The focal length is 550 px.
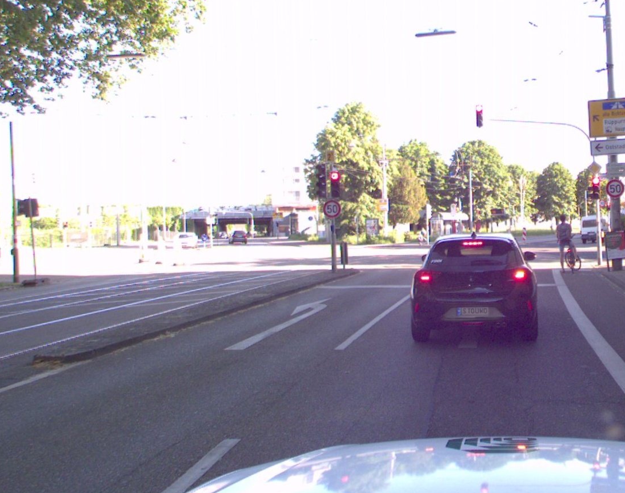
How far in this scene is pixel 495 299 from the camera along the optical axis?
21.9 ft

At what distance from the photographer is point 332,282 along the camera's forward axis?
16.1 meters

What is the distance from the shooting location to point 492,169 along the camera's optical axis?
70833 mm

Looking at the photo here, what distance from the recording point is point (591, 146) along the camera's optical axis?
1559cm

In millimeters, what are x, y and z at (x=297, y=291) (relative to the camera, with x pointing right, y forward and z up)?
(-183, 13870, -1049)

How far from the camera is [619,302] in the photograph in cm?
937

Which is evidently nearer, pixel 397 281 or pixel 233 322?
pixel 233 322

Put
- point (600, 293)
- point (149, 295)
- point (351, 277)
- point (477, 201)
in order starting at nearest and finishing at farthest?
point (600, 293) < point (149, 295) < point (351, 277) < point (477, 201)

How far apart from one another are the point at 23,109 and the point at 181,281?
11287 mm

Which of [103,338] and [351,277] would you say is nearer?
[103,338]

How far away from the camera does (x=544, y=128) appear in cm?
1613

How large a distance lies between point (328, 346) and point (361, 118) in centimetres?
5465

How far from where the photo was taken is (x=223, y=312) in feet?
35.3

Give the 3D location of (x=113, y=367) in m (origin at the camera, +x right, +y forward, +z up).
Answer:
(-2.05, 7.27, -1.33)

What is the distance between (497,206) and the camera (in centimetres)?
7359

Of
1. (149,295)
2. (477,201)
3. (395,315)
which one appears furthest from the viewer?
(477,201)

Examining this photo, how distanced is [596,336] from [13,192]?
71.1 ft

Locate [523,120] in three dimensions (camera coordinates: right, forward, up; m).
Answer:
(7.83, 19.37, 4.68)

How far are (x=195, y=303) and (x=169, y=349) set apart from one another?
5130mm

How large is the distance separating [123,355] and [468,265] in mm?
4336

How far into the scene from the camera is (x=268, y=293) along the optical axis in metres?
13.0

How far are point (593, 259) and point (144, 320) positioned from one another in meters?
18.5

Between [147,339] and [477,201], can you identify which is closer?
[147,339]
